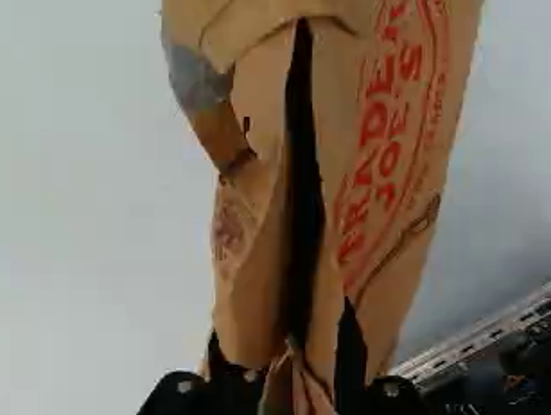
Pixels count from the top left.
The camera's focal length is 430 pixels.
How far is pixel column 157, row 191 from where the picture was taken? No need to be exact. 75 centimetres.
